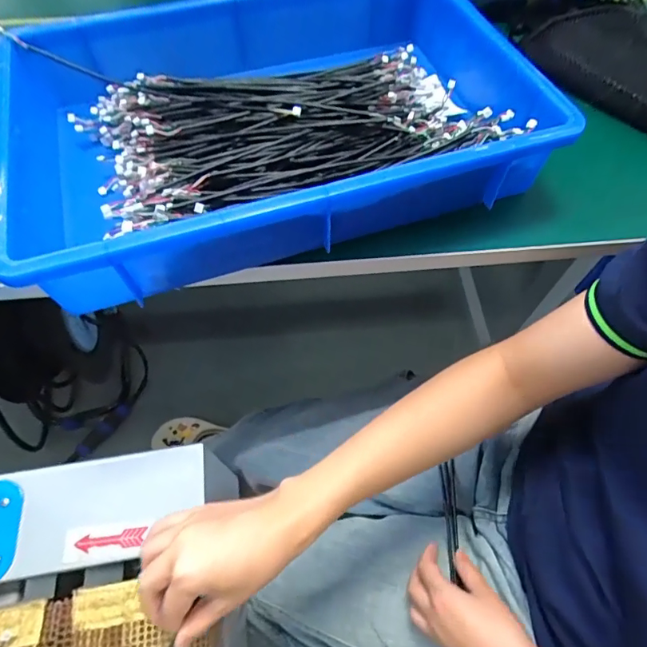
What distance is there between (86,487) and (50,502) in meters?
0.03

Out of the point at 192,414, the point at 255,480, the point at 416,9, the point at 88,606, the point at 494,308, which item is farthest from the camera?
the point at 192,414

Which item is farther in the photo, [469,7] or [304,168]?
[469,7]

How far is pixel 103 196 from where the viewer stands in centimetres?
40.3

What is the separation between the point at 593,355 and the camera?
31.0 cm

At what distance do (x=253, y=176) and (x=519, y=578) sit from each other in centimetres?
42.6

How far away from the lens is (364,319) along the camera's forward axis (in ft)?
3.56

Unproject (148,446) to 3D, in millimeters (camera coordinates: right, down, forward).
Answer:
(-375, 263, 981)

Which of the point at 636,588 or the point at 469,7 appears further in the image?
the point at 469,7

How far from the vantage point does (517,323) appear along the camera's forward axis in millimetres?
900

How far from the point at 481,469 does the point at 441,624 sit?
0.482ft

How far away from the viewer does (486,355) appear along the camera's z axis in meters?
0.37

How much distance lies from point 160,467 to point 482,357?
0.972 ft

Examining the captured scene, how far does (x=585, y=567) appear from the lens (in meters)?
0.35

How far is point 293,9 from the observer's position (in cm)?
46.4

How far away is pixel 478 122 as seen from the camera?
1.163 ft

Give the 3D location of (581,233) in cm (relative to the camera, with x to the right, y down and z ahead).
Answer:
(21.8, -7.6, 37.3)

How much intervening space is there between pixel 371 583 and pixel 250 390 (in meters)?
0.67

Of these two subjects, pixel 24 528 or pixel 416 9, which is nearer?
pixel 24 528

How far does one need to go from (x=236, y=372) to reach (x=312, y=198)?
0.83 meters

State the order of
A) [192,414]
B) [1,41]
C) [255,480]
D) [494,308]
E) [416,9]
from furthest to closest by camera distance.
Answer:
[192,414] → [494,308] → [255,480] → [416,9] → [1,41]

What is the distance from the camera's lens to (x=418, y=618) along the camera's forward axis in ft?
1.32

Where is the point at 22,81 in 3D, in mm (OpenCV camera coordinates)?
(-285, -230, 426)
